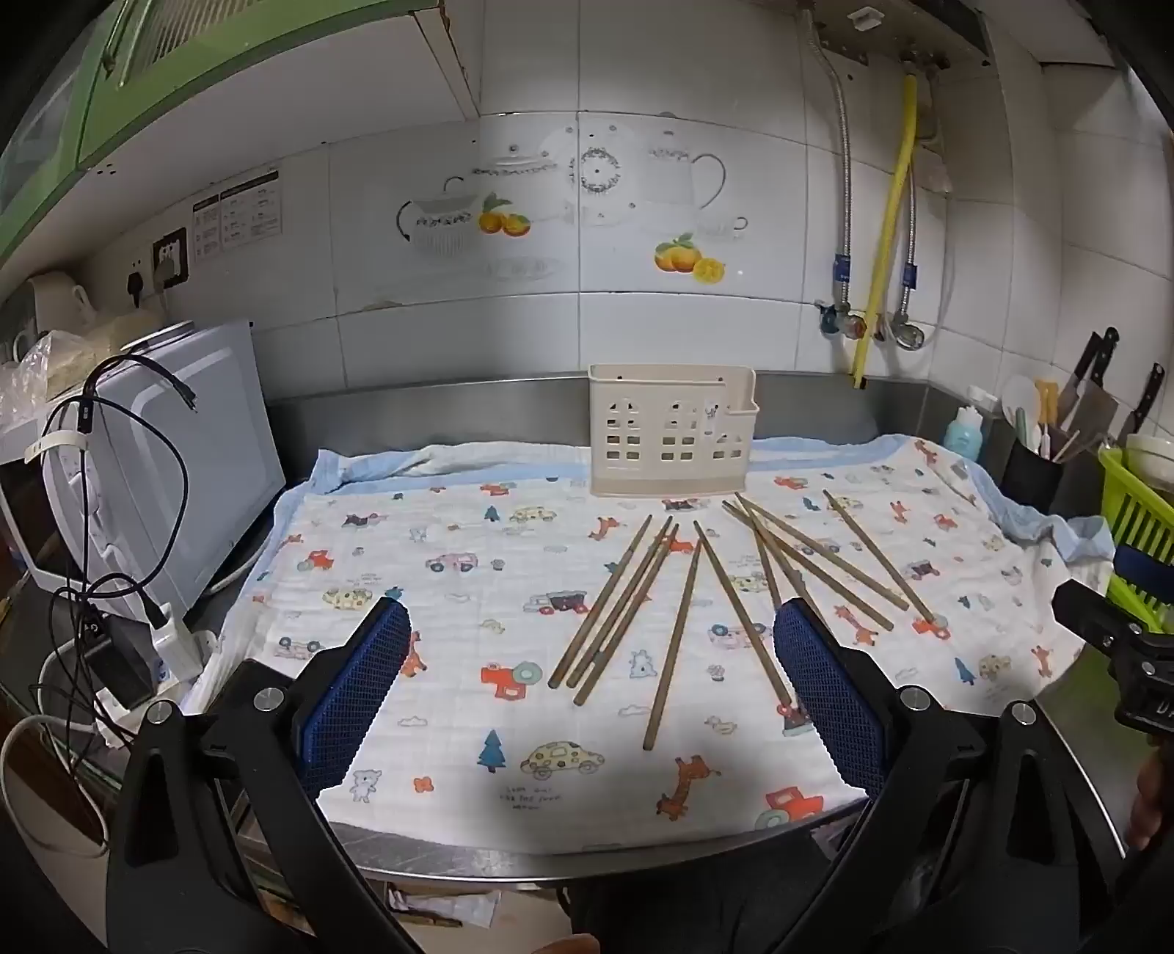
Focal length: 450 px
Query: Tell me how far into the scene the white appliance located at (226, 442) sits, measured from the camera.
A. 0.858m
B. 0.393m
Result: B. 0.393m
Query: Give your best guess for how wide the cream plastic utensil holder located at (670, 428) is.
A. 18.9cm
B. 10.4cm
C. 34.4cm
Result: A. 18.9cm
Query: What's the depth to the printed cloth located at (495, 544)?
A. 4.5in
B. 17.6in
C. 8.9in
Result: B. 17.6in
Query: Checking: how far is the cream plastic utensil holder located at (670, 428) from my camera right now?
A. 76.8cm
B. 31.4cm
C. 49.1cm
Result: C. 49.1cm
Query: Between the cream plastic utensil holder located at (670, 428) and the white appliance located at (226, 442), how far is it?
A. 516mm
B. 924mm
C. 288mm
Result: A. 516mm
